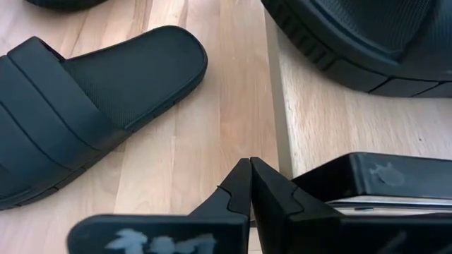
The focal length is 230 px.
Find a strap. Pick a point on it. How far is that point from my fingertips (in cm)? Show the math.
Where the fingertips would meet: at (249, 166), depth ~ 10.9 cm
Strap: at (35, 58), depth ~ 16.8 cm
Ahead = object depth - fingertip depth = 16.8 - 10.9 = 5.9 cm
Right of the fingertips ~ -15.3 cm
Down from the fingertips ~ -6.9 cm
Total distance = sqrt(ahead**2 + right**2 + down**2) = sqrt(5.9**2 + (-15.3)**2 + (-6.9)**2) = 17.8 cm
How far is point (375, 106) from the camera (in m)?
0.120
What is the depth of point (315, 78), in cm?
11.8
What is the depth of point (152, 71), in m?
0.228
